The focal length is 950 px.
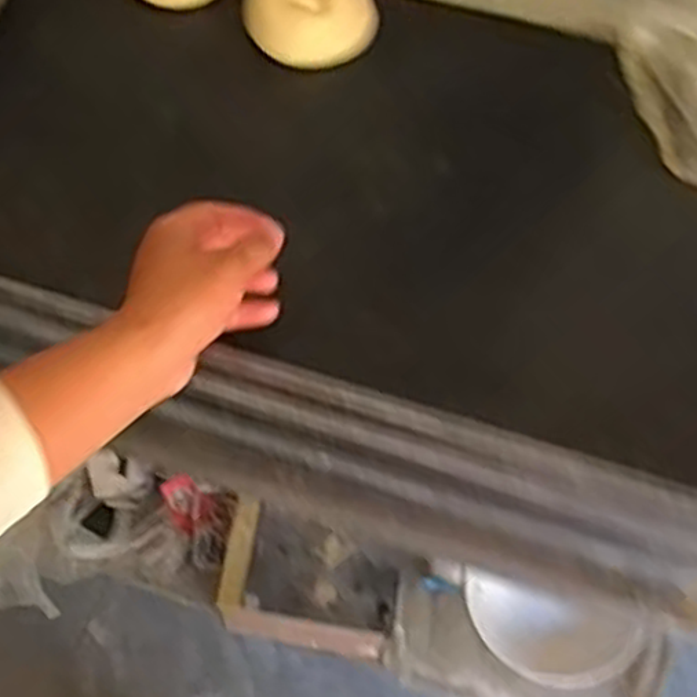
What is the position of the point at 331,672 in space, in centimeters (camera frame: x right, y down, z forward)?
(-2.3, 43.8, 123.4)

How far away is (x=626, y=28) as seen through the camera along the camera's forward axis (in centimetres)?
69.0

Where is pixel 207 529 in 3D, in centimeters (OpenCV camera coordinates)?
(-15.6, 20.1, 101.8)

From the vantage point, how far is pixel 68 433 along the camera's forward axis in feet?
1.431

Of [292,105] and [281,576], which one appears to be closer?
[292,105]

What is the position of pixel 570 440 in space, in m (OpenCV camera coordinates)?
(0.124, 0.056, 0.561)

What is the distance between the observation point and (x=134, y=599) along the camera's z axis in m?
1.225

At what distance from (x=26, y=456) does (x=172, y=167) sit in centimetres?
30.9

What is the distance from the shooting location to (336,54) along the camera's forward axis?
27.60 inches

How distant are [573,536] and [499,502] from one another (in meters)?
0.056

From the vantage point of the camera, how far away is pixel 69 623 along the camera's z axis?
120.9cm

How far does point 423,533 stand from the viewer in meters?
0.643

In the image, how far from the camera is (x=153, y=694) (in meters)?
1.206

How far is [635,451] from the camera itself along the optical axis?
55.4cm

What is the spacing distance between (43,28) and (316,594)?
0.552 m

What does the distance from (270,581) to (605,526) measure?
17.36 inches

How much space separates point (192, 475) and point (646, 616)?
48.3 centimetres

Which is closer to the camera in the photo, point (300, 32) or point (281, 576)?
point (300, 32)

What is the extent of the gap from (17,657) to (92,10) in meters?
0.847

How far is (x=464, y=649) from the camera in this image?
0.964 meters
